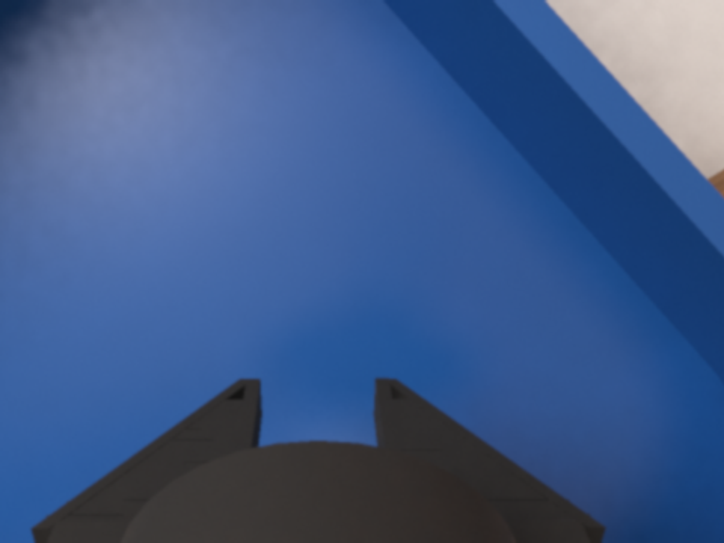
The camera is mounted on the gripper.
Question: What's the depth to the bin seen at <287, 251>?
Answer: 19.7cm from the camera.

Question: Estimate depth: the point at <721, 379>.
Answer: Approximately 19.1cm.

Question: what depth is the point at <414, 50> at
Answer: Looks like 19.1cm.

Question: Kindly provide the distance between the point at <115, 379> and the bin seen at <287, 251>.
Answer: The distance is about 7.1cm.

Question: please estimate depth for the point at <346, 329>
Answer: Looks like 19.8cm.

